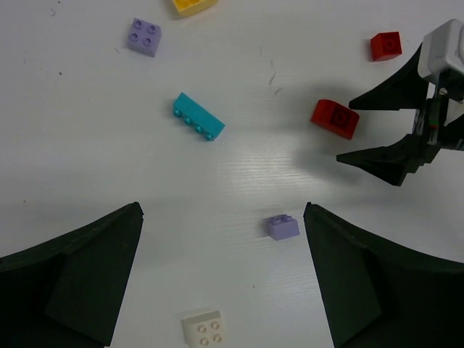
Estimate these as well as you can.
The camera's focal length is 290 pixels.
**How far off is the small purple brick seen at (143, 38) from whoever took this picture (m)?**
roughly 0.334 m

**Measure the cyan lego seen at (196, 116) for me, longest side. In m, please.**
roughly 0.063 m

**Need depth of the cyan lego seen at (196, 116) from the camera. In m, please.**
roughly 0.332 m

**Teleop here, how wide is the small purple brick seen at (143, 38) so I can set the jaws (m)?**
roughly 0.034 m

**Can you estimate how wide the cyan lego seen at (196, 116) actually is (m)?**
roughly 0.024 m

